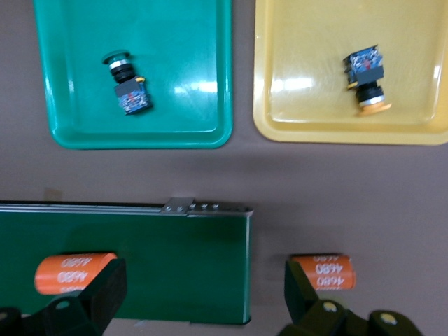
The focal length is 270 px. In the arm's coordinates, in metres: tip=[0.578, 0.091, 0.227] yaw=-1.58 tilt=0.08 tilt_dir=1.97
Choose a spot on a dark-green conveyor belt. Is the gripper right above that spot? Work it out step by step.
Dark-green conveyor belt: pixel (176, 273)
Going straight down, the gripper lands at: (228, 186)
Gap right in the image ≈ -0.065 m
Gap up in the image ≈ -0.099 m
Image right, in the arm's axes = (cos(yaw), sin(yaw)) = (cos(-1.58), sin(-1.58)) = (-0.009, -1.000)
Image up, in the arm's axes = (-sin(yaw), cos(yaw)) = (1.000, -0.009)
Move = gap right × image right + gap up × image up = -0.065 × (-0.009, -1.000) + (-0.099) × (1.000, -0.009) = (-0.098, 0.066) m
Goal = tip + move = (0.578, 0.091) + (-0.098, 0.066) = (0.480, 0.157) m
Length of the move = √((-0.098)² + 0.066²) = 0.118 m
Lined up (within 0.02 m)? 0.118 ≥ 0.02, so no
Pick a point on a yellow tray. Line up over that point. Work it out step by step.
Yellow tray: pixel (294, 119)
Going straight down, the gripper lands at: (228, 186)
Gap right in the image ≈ 0.091 m
Gap up in the image ≈ 0.095 m
Image right, in the arm's axes = (cos(yaw), sin(yaw)) = (cos(-1.58), sin(-1.58)) = (-0.009, -1.000)
Image up, in the arm's axes = (-sin(yaw), cos(yaw)) = (1.000, -0.009)
Move = gap right × image right + gap up × image up = 0.091 × (-0.009, -1.000) + 0.095 × (1.000, -0.009) = (0.094, -0.092) m
Goal = tip + move = (0.578, 0.091) + (0.094, -0.092) = (0.672, -0.001) m
Length of the move = √(0.094² + (-0.092)²) = 0.132 m
Lined up before the move (within 0.02 m)? 0.132 ≥ 0.02, so no
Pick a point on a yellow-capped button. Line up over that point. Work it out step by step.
Yellow-capped button: pixel (365, 77)
Going straight down, the gripper lands at: (228, 186)
Gap right in the image ≈ 0.171 m
Gap up in the image ≈ 0.144 m
Image right, in the arm's axes = (cos(yaw), sin(yaw)) = (cos(-1.58), sin(-1.58)) = (-0.009, -1.000)
Image up, in the arm's axes = (-sin(yaw), cos(yaw)) = (1.000, -0.009)
Move = gap right × image right + gap up × image up = 0.171 × (-0.009, -1.000) + 0.144 × (1.000, -0.009) = (0.142, -0.172) m
Goal = tip + move = (0.578, 0.091) + (0.142, -0.172) = (0.720, -0.081) m
Length of the move = √(0.142² + (-0.172)²) = 0.223 m
Lined up before the move (within 0.02 m)? 0.223 ≥ 0.02, so no
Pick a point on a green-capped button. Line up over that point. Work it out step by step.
Green-capped button: pixel (126, 84)
Going straight down, the gripper lands at: (228, 186)
Gap right in the image ≈ -0.129 m
Gap up in the image ≈ 0.143 m
Image right, in the arm's axes = (cos(yaw), sin(yaw)) = (cos(-1.58), sin(-1.58)) = (-0.009, -1.000)
Image up, in the arm's axes = (-sin(yaw), cos(yaw)) = (1.000, -0.009)
Move = gap right × image right + gap up × image up = -0.129 × (-0.009, -1.000) + 0.143 × (1.000, -0.009) = (0.144, 0.128) m
Goal = tip + move = (0.578, 0.091) + (0.144, 0.128) = (0.722, 0.219) m
Length of the move = √(0.144² + 0.128²) = 0.193 m
Lined up before the move (within 0.02 m)? 0.193 ≥ 0.02, so no
